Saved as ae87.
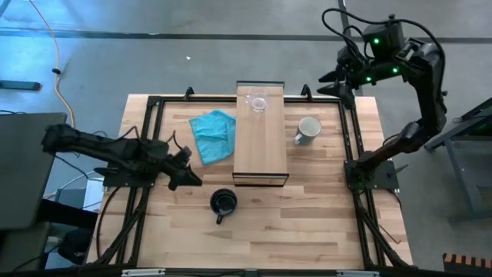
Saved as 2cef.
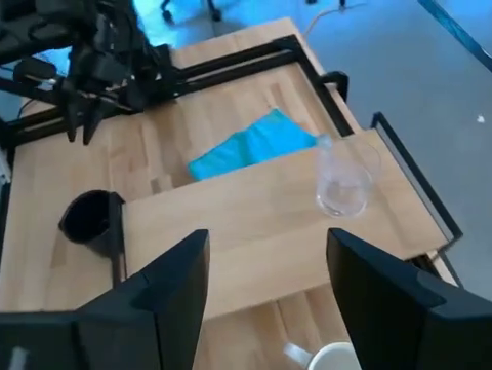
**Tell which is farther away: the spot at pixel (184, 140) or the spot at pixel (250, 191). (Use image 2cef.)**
The spot at pixel (184, 140).

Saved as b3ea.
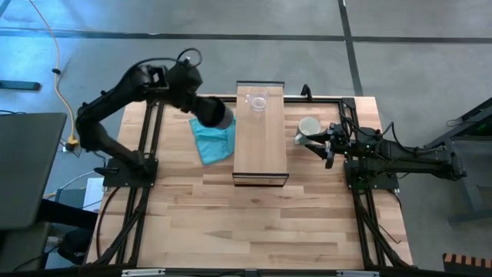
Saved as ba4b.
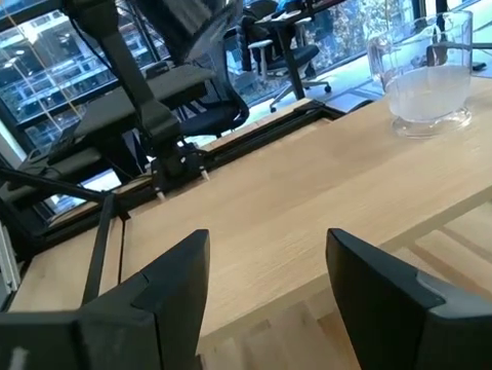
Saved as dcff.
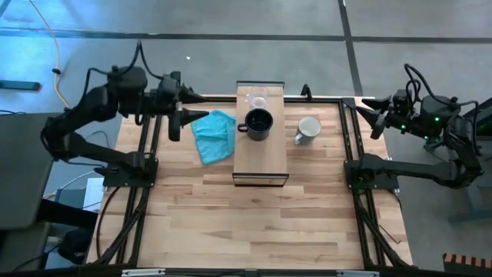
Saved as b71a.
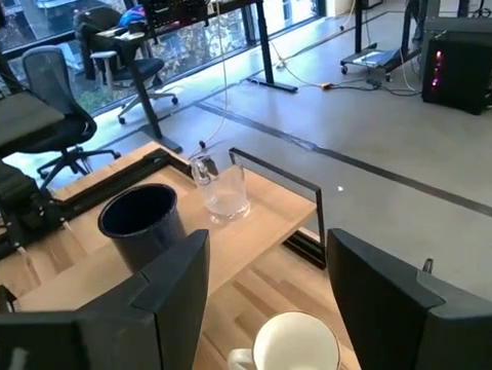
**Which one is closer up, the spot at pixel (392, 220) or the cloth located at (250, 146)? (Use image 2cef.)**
The spot at pixel (392, 220).

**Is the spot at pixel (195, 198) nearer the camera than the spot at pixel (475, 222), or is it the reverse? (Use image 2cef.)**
The spot at pixel (195, 198).

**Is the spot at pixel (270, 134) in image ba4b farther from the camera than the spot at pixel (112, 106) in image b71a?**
Nope.

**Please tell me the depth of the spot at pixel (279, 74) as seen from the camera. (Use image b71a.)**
3877mm.

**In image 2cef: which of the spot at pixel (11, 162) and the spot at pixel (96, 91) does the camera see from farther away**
The spot at pixel (11, 162).

